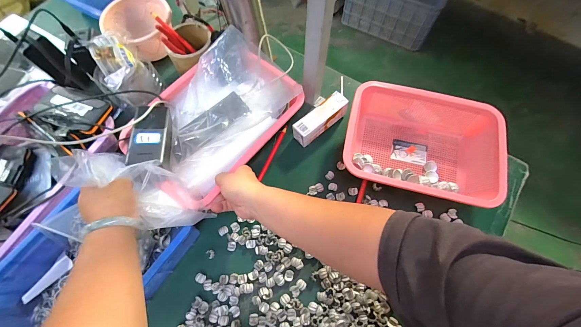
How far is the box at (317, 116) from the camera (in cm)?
52.6
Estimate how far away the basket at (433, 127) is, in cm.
48.5
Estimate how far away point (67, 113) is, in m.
0.47
